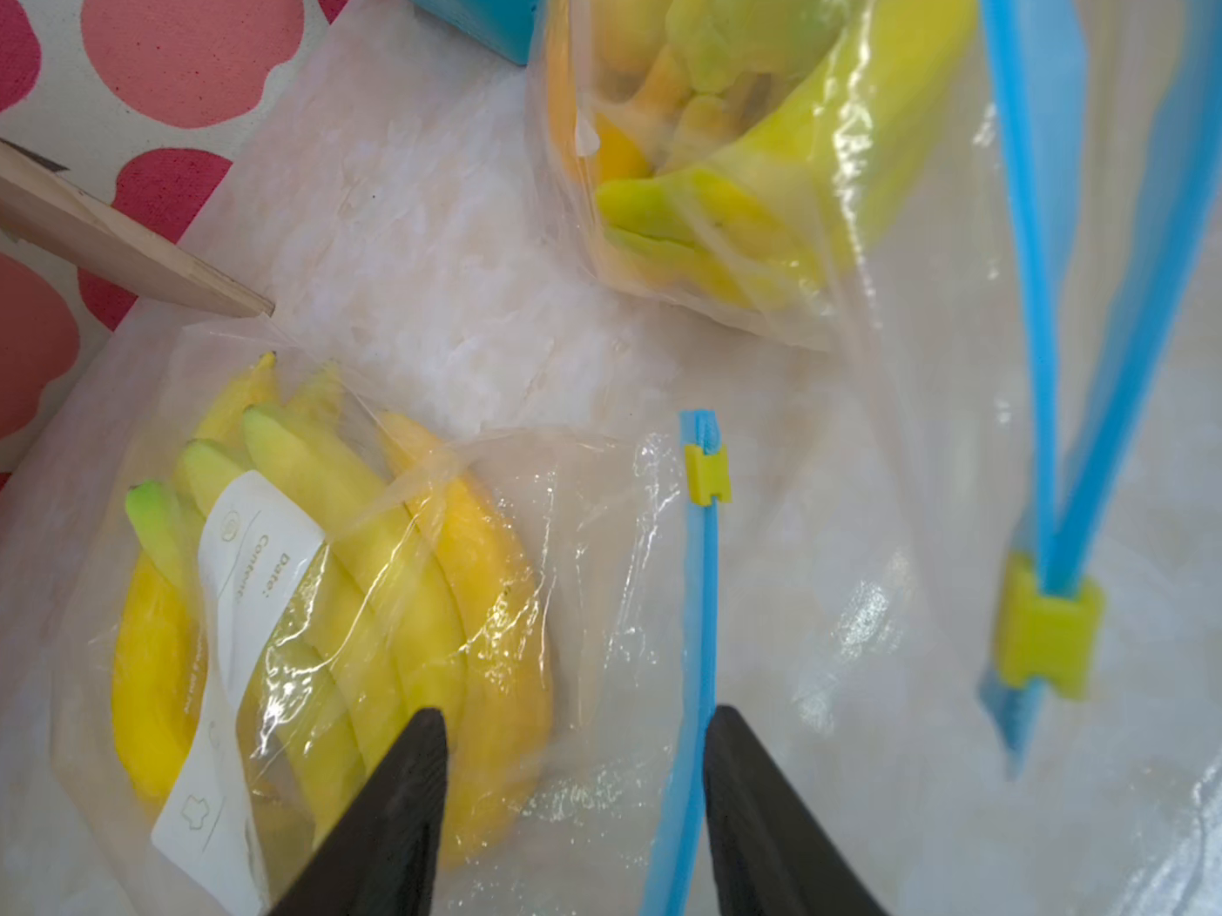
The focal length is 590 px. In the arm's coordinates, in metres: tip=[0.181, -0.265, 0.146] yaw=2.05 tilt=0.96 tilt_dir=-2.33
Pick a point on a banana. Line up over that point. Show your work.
Banana: pixel (296, 450)
Going straight down, the gripper lands at: (744, 704)
Gap right in the picture ~ -0.156 m
Gap up in the picture ~ 0.088 m
Picture right, in the arm's axes = (cos(yaw), sin(yaw)) = (cos(2.05), sin(2.05)) = (-0.461, 0.887)
Picture up, in the arm's axes = (-sin(yaw), cos(yaw)) = (-0.887, -0.461)
Move = gap right * picture right + gap up * picture up = -0.156 * (-0.461, 0.887) + 0.088 * (-0.887, -0.461) = (-0.006, -0.179) m
Goal = tip + move = (0.181, -0.265) + (-0.006, -0.179) = (0.175, -0.444) m
Distance to move = sqrt((-0.006)**2 + (-0.179)**2) = 0.179 m
Lined up already (within 0.02 m)? 0.179 >= 0.02, so no
